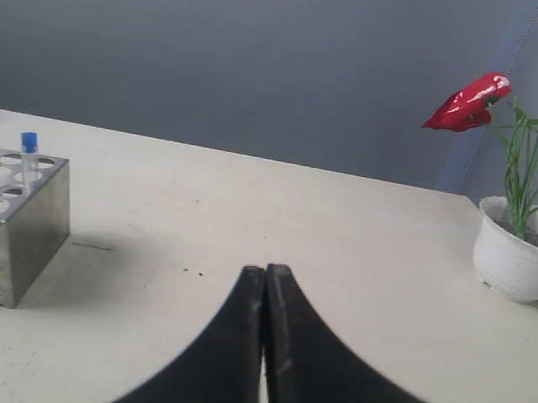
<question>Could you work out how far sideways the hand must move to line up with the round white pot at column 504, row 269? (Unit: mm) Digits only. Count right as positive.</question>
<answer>+267</answer>
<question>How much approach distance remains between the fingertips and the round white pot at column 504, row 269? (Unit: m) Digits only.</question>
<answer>0.299</answer>
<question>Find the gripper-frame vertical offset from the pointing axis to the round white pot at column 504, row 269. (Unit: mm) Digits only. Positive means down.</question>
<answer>+179</answer>
